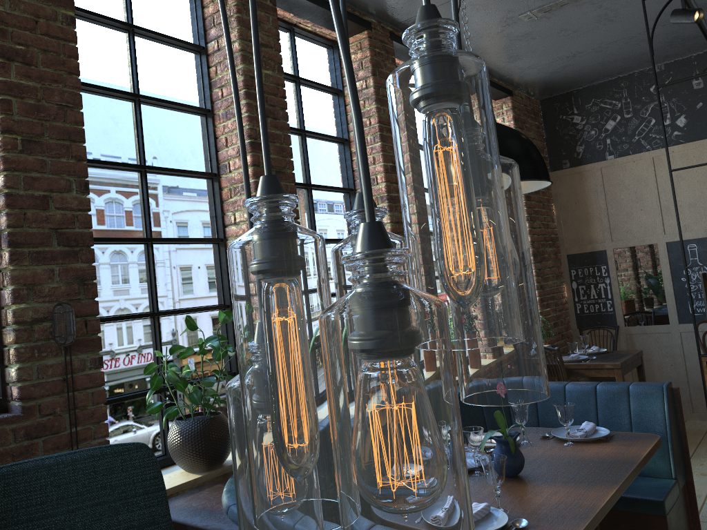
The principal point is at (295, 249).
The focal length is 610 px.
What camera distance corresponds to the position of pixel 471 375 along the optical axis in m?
0.54

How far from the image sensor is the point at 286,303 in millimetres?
442

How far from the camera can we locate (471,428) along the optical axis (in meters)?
2.68

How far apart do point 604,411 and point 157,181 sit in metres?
2.74

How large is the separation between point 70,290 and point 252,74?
1492 millimetres

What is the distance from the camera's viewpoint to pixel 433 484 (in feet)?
1.08

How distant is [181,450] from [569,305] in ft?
16.4

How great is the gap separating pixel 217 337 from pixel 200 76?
4.65 ft

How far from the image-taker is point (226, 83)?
10.3ft

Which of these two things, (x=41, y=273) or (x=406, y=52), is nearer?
(x=41, y=273)

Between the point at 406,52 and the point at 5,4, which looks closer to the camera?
the point at 5,4

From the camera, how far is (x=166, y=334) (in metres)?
2.83

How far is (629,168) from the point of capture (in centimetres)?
590

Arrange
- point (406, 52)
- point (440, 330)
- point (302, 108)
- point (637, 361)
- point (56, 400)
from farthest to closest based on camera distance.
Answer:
1. point (637, 361)
2. point (406, 52)
3. point (302, 108)
4. point (56, 400)
5. point (440, 330)

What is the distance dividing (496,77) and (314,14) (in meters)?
2.58

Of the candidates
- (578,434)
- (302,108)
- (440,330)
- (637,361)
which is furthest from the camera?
(637,361)

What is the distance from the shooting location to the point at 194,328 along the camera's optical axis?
2.80 m

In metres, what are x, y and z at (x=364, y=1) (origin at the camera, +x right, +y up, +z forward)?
(0.43, 1.57, 3.87)

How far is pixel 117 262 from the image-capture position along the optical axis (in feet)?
8.83

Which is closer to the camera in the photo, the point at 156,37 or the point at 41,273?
the point at 41,273

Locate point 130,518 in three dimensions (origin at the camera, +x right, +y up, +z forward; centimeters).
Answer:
(-51, -83, 187)

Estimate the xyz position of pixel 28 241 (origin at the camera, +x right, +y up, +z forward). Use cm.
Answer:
(-92, 3, 210)

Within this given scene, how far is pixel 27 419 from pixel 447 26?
1992 millimetres
